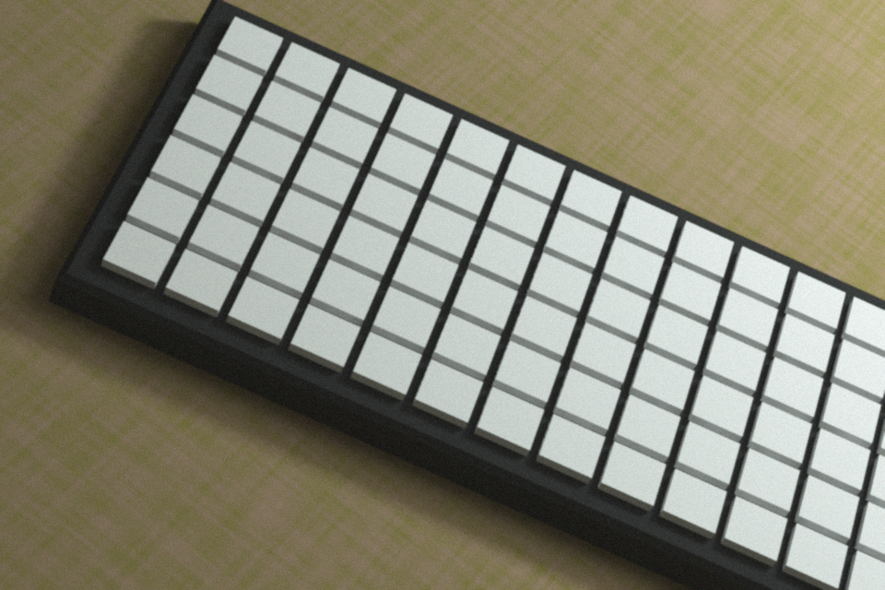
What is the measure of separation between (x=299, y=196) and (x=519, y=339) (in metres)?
0.077

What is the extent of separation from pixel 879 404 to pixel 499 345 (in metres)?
0.121

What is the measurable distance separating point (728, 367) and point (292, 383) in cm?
13.5

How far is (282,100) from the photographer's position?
31.53 inches

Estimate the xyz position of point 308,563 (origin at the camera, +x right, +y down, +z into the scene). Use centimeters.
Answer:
(-3.6, 7.2, 72.0)

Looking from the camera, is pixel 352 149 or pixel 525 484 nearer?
pixel 525 484

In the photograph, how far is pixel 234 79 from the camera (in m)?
0.800

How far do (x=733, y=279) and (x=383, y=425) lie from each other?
13.3 cm

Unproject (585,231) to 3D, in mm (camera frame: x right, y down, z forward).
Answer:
(43, -19, 806)

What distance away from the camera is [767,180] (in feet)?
2.857

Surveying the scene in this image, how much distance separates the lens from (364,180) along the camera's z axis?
79.5 cm

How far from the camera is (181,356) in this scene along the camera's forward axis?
0.746m

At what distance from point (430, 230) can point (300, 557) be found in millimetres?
117

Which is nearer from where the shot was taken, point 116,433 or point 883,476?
point 116,433

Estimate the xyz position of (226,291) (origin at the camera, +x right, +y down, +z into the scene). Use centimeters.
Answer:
(-6.0, -0.1, 74.8)

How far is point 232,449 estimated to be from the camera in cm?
73.6

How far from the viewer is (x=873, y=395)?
0.802m

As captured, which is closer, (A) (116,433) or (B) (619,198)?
(A) (116,433)

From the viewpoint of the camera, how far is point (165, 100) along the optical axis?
0.790m

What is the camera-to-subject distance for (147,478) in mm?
721
